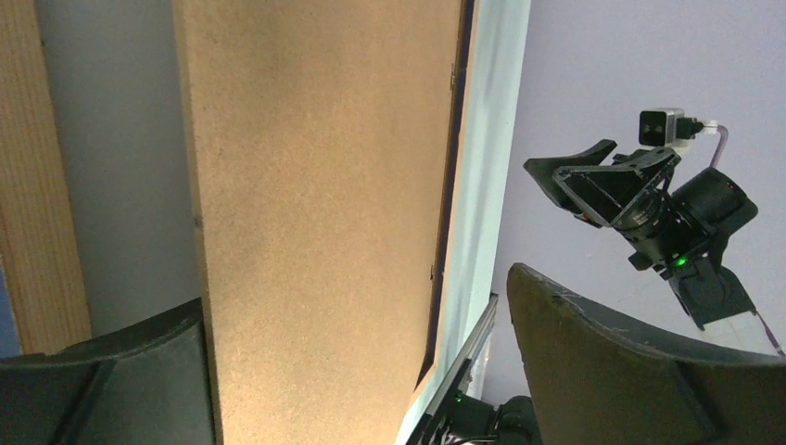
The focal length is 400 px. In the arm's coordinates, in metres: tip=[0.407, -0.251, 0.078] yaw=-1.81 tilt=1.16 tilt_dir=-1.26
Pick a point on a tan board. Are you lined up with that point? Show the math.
Tan board: pixel (318, 76)
Where the gripper would land if lowered vertically: (255, 241)
Error right in the image: about 0.013 m
Error up in the image: about 0.069 m
Image right, in the arm's axes = (cos(yaw), sin(yaw)) = (cos(-1.81), sin(-1.81)) = (-0.237, -0.972)
Image up, in the arm's axes = (-sin(yaw), cos(yaw)) = (0.972, -0.237)
Move = error right * image right + error up * image up = 0.013 * (-0.237, -0.972) + 0.069 * (0.972, -0.237) = (0.064, -0.029) m
Target = tip + move = (0.407, -0.251) + (0.064, -0.029) = (0.471, -0.280) m
Distance to move = sqrt(0.064^2 + (-0.029)^2) = 0.070 m
Lined up (within 0.02 m)? 0.070 >= 0.02, so no
